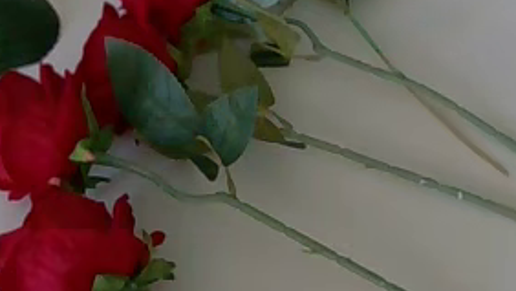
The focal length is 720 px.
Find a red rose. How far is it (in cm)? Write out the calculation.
Pixel: (15, 132)
Opposite edges: (5, 76), (53, 181)
Apparent span = √((53 - 5)² + (181 - 76)²) = 115 px
True span ≈ 6.5 cm
Depth = focal length · true span / apparent span = 720 · 6.5 / 115 = 40.7 cm
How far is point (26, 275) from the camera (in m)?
0.356
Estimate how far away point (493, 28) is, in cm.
57.0
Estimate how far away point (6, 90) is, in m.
0.395
